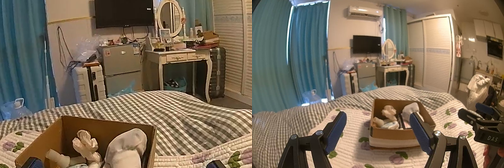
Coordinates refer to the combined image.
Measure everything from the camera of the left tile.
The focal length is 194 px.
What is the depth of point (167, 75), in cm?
240.2
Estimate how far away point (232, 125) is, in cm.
41.3
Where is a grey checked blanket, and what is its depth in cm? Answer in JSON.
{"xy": [188, 112], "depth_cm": 59.2}
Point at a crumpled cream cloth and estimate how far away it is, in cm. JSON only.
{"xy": [85, 142], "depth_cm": 39.4}
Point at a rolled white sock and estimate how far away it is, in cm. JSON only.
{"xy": [126, 154], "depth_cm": 33.8}
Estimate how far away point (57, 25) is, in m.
1.969
